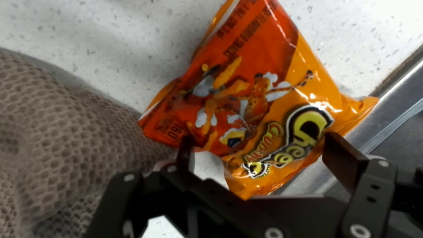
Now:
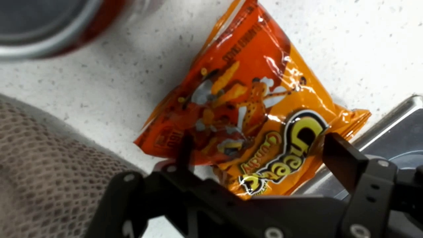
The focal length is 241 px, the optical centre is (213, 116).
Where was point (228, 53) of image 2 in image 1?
moved
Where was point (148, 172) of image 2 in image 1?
hidden
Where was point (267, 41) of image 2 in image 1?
moved
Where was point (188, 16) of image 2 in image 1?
out of view
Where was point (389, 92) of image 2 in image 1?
out of view
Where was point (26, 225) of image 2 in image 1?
[47, 172]
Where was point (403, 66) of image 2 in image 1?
out of view
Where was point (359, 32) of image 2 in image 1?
out of view
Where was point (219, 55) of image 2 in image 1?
moved
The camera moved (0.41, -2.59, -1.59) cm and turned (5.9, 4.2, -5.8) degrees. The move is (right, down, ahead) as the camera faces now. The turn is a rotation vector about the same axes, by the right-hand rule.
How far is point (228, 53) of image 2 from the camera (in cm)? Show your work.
Same point in image 1: it moved, so can't triangulate
Depth by eye: about 12.8 cm
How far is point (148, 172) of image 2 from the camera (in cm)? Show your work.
Same point in image 1: hidden, so can't triangulate
Depth by eye: about 19.7 cm
